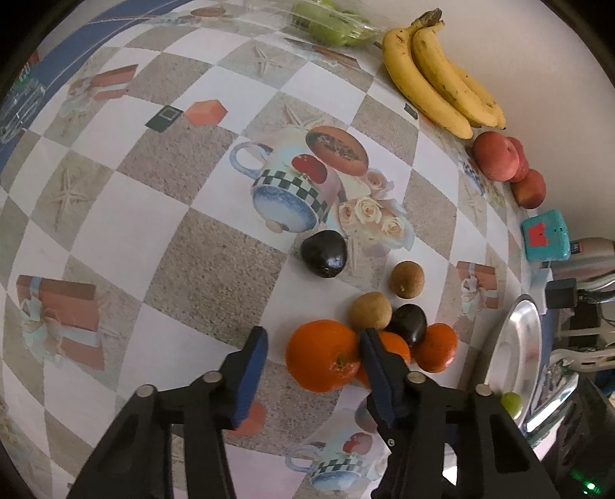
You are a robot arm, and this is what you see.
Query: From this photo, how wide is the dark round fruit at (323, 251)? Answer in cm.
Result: around 2.5cm
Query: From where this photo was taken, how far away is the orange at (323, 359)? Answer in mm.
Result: around 105mm
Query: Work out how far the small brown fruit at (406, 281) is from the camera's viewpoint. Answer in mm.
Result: around 144mm
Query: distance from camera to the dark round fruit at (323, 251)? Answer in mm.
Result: around 125mm
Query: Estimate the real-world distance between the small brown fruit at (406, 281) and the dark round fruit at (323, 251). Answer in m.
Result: around 0.061m
